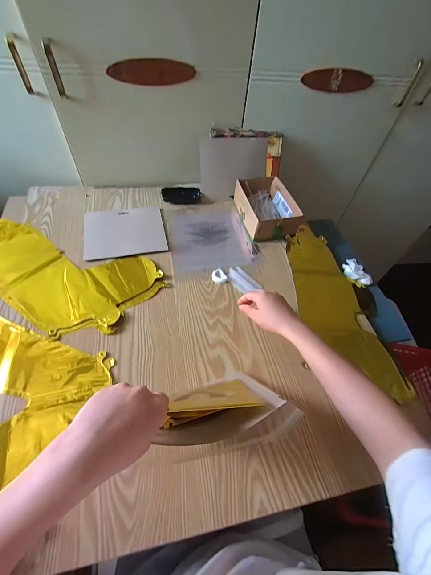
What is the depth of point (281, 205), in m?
0.67
